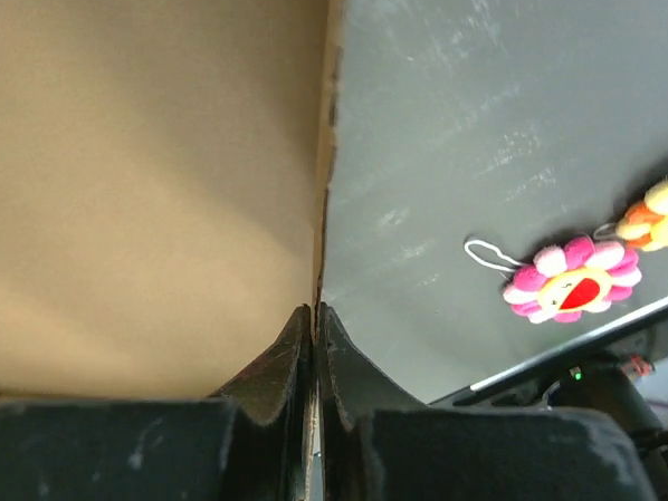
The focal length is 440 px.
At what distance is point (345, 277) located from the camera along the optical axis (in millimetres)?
235

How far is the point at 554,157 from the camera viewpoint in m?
0.20

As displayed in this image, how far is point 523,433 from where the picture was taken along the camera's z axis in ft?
0.11

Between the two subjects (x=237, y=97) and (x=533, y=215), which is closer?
(x=237, y=97)

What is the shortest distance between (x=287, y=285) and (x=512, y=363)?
0.704 ft

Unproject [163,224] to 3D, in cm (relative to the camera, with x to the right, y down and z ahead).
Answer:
(-7.3, -1.1, 18.7)

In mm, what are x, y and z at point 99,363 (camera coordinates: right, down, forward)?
(-134, 64, 245)

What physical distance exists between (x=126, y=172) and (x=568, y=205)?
209 mm

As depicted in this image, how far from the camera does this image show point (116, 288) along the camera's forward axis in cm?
20.9

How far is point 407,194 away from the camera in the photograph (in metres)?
0.20

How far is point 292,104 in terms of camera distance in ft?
0.52

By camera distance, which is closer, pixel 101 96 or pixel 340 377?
pixel 340 377

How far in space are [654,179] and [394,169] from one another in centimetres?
14.1

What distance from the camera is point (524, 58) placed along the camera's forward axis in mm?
166

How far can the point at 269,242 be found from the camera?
0.20 metres

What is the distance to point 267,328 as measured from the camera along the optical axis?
245 mm

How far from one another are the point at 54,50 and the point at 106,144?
34 mm

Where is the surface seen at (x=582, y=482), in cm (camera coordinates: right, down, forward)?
(1.7, 1.6, 3.0)

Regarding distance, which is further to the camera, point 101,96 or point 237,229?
point 237,229

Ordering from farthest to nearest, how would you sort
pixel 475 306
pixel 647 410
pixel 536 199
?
pixel 647 410
pixel 475 306
pixel 536 199

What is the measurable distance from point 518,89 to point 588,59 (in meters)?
0.03

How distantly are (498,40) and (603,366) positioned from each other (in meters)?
0.28

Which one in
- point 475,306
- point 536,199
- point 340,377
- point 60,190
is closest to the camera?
point 340,377
